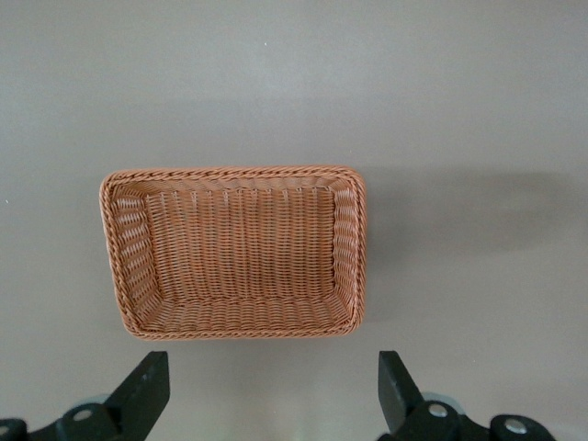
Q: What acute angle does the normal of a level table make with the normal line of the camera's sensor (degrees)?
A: 14
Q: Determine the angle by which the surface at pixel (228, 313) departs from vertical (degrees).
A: 20
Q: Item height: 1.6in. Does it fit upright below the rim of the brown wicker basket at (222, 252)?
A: yep
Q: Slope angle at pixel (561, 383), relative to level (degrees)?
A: 0
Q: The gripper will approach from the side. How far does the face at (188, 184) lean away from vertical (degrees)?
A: 27
